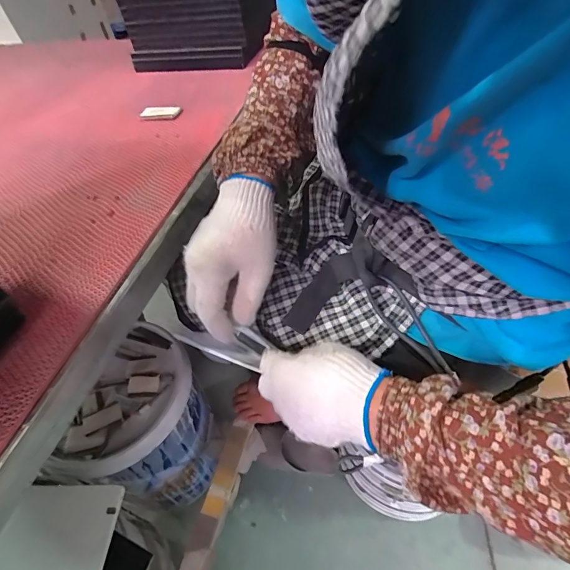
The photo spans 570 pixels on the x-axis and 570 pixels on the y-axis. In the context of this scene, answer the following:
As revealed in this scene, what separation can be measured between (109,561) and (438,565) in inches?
25.17

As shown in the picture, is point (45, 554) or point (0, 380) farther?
point (45, 554)

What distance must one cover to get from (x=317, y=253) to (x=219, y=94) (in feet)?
1.343

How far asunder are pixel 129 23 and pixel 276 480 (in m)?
0.999

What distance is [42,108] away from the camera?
2.083 ft

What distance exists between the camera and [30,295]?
339 millimetres

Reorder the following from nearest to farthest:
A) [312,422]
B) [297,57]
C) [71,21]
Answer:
[312,422] → [297,57] → [71,21]

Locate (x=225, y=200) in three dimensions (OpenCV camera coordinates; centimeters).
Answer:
(-5.7, -8.1, 35.4)

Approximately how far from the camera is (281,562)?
78.5 cm

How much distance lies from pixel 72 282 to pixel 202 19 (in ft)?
1.881

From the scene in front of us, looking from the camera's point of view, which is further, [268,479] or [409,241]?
[268,479]

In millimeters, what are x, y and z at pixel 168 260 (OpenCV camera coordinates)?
(-128, -27, 406)

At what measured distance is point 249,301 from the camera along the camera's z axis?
13.78 inches

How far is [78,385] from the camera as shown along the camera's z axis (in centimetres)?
29.8

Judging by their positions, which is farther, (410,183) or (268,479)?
(268,479)

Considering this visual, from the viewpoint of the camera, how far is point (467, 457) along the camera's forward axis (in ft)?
0.766

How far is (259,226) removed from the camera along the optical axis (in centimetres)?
34.3

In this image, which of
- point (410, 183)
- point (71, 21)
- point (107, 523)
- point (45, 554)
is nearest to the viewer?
point (410, 183)

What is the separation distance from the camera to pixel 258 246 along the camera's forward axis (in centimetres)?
34.2

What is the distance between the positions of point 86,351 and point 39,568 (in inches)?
12.55

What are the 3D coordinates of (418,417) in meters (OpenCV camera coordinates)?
(0.088, 0.087, 0.244)

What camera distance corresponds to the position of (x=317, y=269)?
16.76 inches

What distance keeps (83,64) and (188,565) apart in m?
0.968
